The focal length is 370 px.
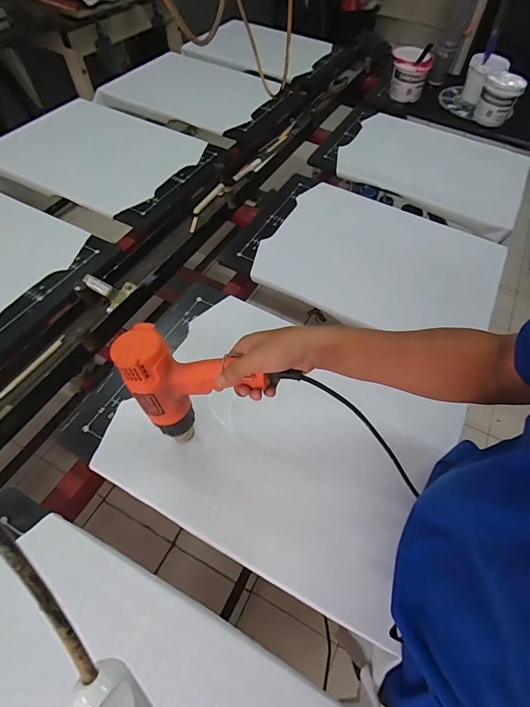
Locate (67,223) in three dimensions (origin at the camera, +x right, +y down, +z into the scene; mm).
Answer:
(-477, -317, 918)

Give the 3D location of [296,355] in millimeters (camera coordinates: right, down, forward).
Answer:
(37, 2, 422)

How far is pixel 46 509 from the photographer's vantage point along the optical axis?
1.945ft

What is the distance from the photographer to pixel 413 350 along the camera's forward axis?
420 mm

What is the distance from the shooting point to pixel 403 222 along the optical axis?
95.9cm

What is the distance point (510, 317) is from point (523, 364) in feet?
6.121

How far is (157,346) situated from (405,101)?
1.455m

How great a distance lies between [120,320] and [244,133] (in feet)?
2.703

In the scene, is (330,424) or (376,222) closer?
(330,424)

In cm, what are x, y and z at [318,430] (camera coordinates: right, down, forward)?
(9.4, 13.2, 63.0)

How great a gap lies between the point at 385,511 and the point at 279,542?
0.173 m

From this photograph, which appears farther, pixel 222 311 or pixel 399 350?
pixel 222 311

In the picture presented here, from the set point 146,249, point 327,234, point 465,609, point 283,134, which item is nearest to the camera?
point 465,609

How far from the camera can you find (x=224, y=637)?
1.579 feet

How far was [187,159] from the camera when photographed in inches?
48.31

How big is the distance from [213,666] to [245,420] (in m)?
0.314

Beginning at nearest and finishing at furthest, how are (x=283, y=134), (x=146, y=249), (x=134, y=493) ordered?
1. (x=134, y=493)
2. (x=146, y=249)
3. (x=283, y=134)

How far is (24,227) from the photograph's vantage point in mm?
929

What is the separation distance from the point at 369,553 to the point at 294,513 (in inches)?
4.75

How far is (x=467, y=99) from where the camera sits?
142.4cm

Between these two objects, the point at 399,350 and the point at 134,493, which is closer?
the point at 399,350

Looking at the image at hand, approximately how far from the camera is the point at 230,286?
2.924 feet

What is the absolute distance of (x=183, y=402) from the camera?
0.515 m
